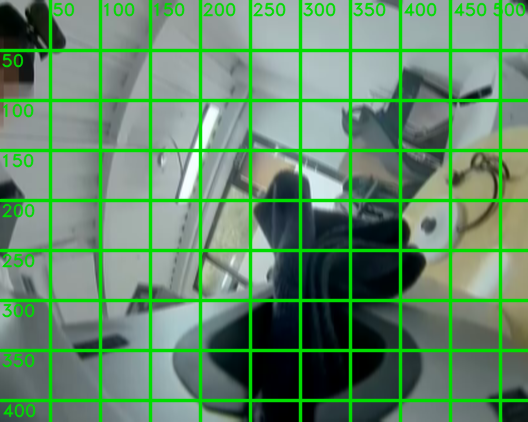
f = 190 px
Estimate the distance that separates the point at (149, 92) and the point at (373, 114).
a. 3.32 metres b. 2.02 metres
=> b
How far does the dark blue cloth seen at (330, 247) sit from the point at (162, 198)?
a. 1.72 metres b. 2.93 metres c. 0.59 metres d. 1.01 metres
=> b
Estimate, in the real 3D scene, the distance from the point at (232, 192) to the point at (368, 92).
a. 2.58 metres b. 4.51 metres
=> a
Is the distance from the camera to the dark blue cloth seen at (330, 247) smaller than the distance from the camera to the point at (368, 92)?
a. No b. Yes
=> b
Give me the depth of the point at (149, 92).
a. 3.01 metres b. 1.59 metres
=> b
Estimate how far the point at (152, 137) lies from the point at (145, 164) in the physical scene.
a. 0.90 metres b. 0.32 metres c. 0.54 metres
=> b
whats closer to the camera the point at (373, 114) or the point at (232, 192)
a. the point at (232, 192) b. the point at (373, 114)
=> b
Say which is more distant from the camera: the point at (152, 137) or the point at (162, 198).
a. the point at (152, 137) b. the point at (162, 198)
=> b
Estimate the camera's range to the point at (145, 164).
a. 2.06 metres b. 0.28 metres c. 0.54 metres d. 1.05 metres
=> a
